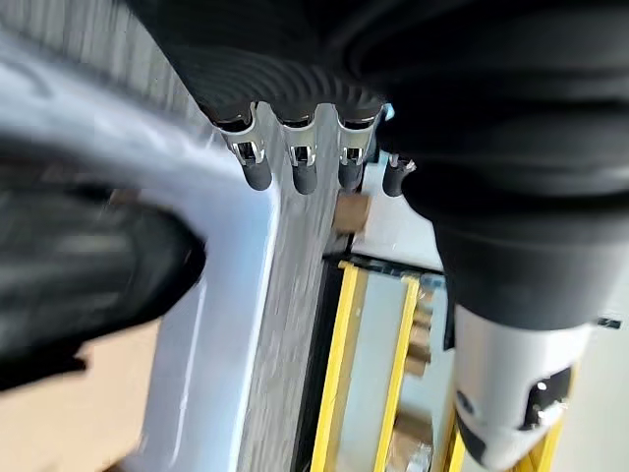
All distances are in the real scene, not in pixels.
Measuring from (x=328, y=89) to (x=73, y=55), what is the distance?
230 millimetres

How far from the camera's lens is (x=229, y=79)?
8.3 cm

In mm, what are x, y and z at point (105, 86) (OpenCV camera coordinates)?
(-163, -127, 233)

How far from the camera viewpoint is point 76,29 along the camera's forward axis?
0.21m

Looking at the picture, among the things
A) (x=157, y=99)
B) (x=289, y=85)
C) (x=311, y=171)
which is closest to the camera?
(x=289, y=85)

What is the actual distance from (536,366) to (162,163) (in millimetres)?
275

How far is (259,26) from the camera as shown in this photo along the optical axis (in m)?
0.06

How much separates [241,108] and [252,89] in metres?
0.02

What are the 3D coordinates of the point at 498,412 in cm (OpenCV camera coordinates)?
(4.1, 3.7, 7.1)

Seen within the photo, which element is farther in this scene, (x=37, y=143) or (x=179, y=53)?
(x=37, y=143)

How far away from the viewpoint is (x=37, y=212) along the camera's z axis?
0.681ft

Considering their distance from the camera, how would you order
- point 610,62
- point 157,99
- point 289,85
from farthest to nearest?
point 157,99 → point 289,85 → point 610,62

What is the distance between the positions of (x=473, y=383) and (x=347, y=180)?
0.13 meters

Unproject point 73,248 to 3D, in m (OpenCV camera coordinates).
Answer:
(-0.185, -0.004, 0.231)

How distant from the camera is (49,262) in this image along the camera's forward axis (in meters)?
0.22

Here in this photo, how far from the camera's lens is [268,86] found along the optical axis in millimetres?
84

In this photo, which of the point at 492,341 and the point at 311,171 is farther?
the point at 311,171

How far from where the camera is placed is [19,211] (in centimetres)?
19.9

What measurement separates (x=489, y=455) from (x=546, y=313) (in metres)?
0.04

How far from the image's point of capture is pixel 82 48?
0.694ft

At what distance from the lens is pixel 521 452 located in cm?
7.7

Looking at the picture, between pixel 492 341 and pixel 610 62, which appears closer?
pixel 610 62
